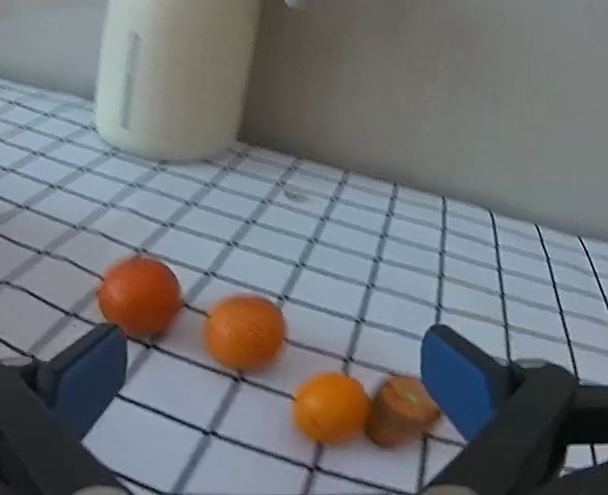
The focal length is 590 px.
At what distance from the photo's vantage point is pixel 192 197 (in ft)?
1.482

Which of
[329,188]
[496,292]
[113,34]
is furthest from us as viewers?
[329,188]

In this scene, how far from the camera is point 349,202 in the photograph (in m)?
0.504

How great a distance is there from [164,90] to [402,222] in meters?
0.225

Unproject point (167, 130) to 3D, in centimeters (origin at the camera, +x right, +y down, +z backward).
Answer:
(-11.4, -9.6, -47.6)

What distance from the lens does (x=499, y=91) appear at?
0.518m

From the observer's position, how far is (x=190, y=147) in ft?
1.611

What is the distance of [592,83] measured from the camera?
1.619 feet

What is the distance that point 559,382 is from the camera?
0.293ft

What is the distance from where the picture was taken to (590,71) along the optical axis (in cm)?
48.9

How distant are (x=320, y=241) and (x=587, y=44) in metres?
0.312

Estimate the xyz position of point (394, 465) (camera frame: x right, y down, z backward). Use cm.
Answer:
(4.1, 10.0, -25.6)

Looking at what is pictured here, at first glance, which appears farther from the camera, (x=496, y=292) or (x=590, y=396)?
(x=496, y=292)

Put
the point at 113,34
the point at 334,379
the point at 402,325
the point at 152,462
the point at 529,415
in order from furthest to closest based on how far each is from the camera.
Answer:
the point at 113,34 > the point at 402,325 > the point at 334,379 > the point at 152,462 > the point at 529,415

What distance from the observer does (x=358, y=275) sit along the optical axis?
0.402 meters

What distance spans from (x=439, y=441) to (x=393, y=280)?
0.147 meters

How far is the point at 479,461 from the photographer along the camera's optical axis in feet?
0.225

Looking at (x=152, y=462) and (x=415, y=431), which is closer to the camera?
(x=152, y=462)

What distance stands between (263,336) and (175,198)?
0.644 ft

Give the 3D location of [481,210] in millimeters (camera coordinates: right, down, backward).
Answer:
(169, -34, -548)

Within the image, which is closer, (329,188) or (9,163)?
(9,163)

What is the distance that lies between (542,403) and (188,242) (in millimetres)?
331

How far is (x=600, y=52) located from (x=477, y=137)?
0.147 meters
